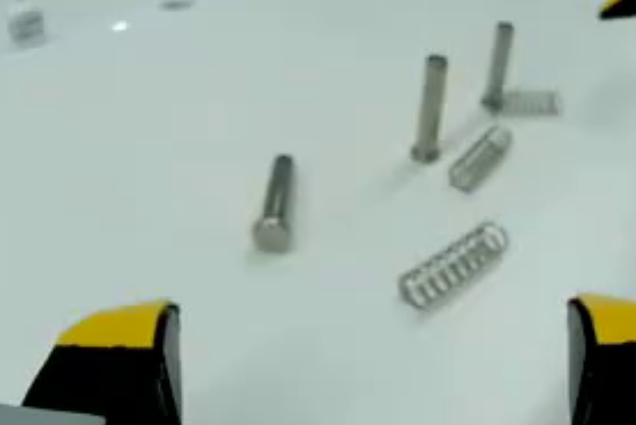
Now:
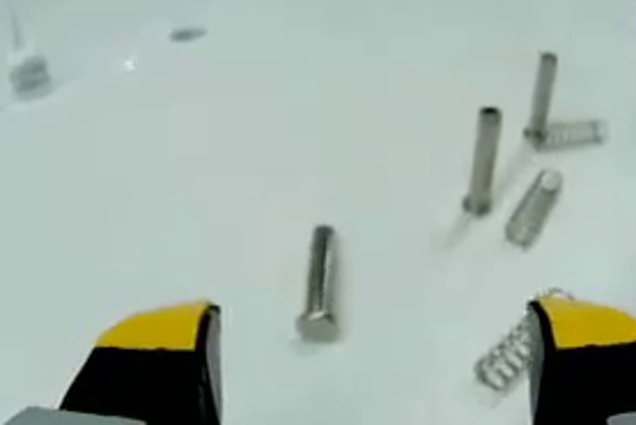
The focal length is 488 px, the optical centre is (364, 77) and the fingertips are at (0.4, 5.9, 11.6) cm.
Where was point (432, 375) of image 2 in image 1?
[369, 292]
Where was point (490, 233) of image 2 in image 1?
[434, 177]
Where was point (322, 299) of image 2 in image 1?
[277, 209]
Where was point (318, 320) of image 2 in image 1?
[272, 227]
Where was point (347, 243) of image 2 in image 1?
[304, 170]
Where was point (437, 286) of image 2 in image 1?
[379, 214]
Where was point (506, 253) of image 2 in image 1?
[448, 196]
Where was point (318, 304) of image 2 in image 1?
[272, 213]
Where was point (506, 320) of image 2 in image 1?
[435, 244]
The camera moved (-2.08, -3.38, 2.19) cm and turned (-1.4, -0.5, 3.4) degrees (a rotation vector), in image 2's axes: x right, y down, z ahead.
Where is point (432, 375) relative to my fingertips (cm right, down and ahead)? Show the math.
In image 1: (369, 292)
Lens distortion: too large to triangulate
Estimated depth ≈ 15.8 cm
Right of the camera ≈ 2.6 cm
Down from the camera ≈ 11.2 cm
Offset = (right, down, depth) − fingertips = (2.6, 11.2, 15.8) − (0.4, 5.9, 11.6) = (2.2, 5.3, 4.2) cm
If I closed now, would that point be between the fingertips? no
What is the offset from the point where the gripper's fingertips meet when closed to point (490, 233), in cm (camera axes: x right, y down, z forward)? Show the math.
In image 1: (434, 177)
Lens distortion: too large to triangulate
Estimated depth ≈ 22.9 cm
Right of the camera ≈ 6.3 cm
Down from the camera ≈ 7.8 cm
Offset = (right, down, depth) − fingertips = (6.3, 7.8, 22.9) − (0.4, 5.9, 11.6) = (5.9, 1.9, 11.3) cm
If I closed now, would that point be between the fingertips? no
